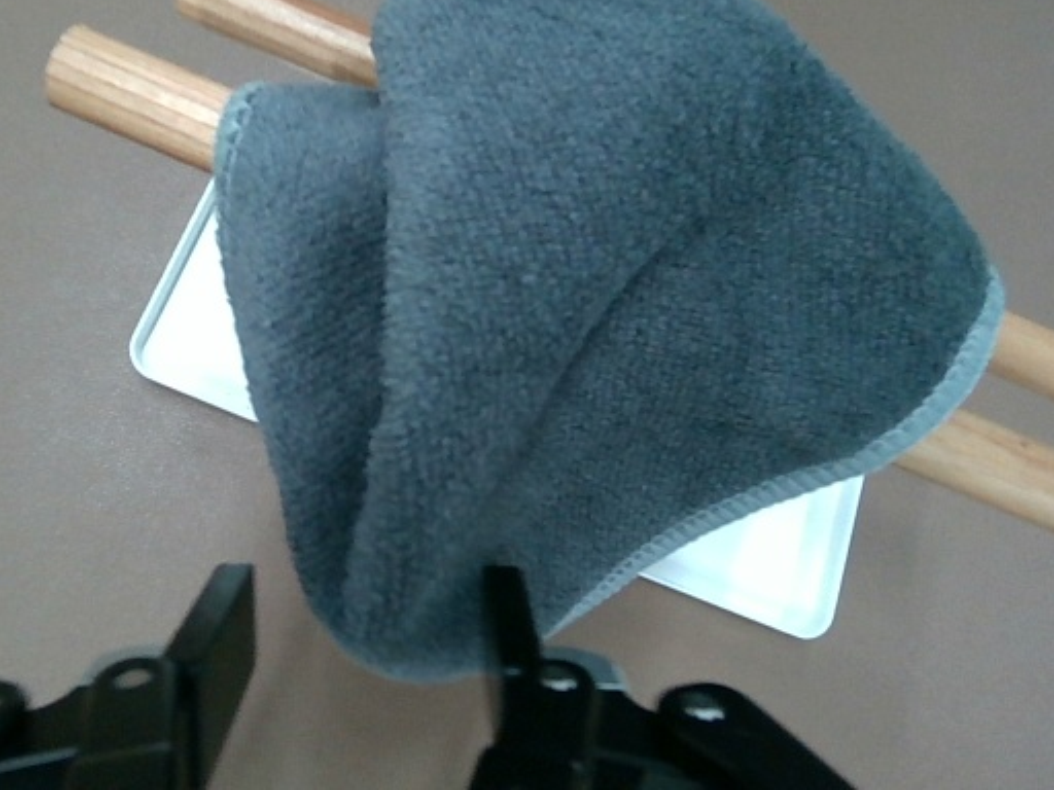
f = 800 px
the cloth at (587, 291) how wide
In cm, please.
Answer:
10.7cm
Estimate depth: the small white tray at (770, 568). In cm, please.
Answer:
25.2cm
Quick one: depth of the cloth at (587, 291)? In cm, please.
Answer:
11.6cm
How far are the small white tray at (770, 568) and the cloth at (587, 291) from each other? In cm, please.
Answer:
18.3cm
